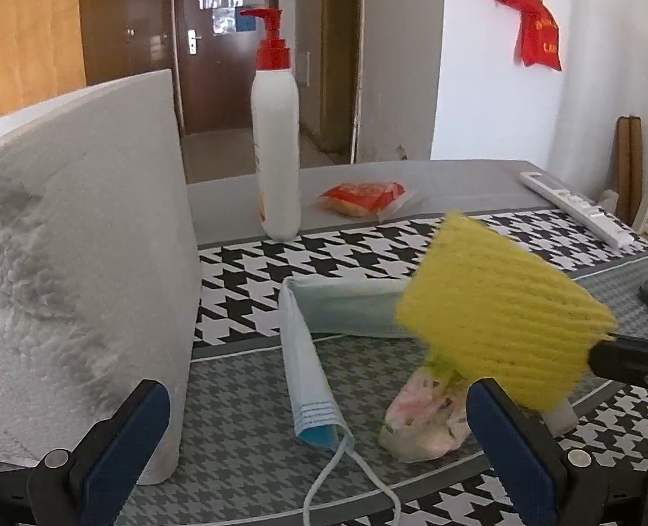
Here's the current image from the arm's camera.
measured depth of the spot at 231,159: 106.7 in
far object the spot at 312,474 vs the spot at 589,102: The spot at 589,102
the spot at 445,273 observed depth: 6.2 in
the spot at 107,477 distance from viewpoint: 2.4 in
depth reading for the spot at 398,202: 13.9 in
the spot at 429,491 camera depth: 5.6 in
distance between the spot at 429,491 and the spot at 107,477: 5.6 in
